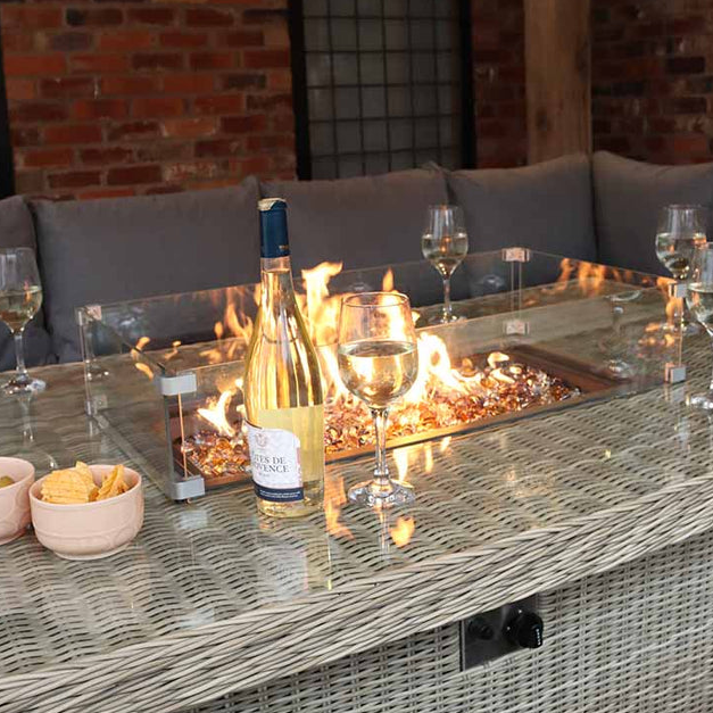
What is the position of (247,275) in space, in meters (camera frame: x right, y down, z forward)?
(-0.28, -0.21, 2.78)

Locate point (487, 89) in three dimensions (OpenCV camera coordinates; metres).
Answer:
(0.59, -1.21, 4.90)

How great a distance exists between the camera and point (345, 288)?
71.8 inches

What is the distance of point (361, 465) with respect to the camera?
134 cm

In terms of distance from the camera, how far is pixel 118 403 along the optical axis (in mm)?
1477

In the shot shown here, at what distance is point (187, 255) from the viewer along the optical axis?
2724 mm

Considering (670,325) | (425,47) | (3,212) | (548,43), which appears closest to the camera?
(670,325)

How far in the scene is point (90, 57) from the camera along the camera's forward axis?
13.3 ft

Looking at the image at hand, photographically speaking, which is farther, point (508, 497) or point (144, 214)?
point (144, 214)

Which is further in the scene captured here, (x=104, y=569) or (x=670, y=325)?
(x=670, y=325)

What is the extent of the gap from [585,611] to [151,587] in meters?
0.55

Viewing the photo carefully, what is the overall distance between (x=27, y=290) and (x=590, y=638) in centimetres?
104

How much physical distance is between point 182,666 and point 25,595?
19 centimetres

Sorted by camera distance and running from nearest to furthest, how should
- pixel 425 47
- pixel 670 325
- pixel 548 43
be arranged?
pixel 670 325 → pixel 548 43 → pixel 425 47

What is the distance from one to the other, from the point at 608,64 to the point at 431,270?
11.3 feet

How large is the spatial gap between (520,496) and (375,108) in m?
3.74

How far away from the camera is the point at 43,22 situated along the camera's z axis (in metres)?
3.97

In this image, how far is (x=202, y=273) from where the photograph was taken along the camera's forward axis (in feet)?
8.97

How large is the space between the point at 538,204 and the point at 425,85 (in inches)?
72.0

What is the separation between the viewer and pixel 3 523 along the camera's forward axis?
1.13 meters

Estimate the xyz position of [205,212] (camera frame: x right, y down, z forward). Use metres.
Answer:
(-0.39, -0.37, 2.77)

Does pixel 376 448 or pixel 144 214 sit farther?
pixel 144 214

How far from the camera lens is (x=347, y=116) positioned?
468 centimetres
